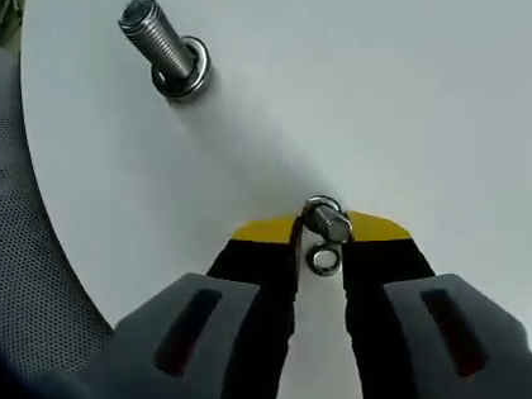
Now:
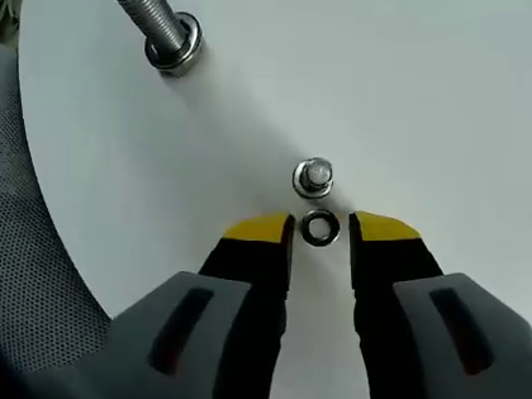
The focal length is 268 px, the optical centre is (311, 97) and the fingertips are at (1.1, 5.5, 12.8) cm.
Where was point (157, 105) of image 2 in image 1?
[165, 130]
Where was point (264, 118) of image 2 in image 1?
[272, 145]
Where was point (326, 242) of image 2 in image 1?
[332, 272]
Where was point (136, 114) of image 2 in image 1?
[143, 138]
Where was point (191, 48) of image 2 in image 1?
[200, 76]
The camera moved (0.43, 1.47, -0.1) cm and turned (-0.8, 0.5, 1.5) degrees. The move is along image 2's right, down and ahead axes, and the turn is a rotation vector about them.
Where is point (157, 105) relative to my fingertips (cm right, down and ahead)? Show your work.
In image 1: (165, 130)
Lens distortion: too large to triangulate
Depth by eye ≈ 13.8 cm
Right of the camera ≈ -9.0 cm
Down from the camera ≈ 0.5 cm
From the fingertips = (right, down, depth) − fingertips = (-9.0, 0.5, 13.8) − (1.1, 5.5, 12.8) = (-10.1, -5.0, 1.0) cm
Would the fingertips close on that exact spot? no
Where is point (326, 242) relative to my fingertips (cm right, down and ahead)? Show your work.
In image 1: (332, 272)
Lens distortion: too large to triangulate
Depth by eye ≈ 11.8 cm
Right of the camera ≈ 0.7 cm
Down from the camera ≈ 7.1 cm
From the fingertips = (right, down, depth) − fingertips = (0.7, 7.1, 11.8) − (1.1, 5.5, 12.8) = (-0.4, 1.6, -1.0) cm
Would the fingertips close on that exact spot? maybe
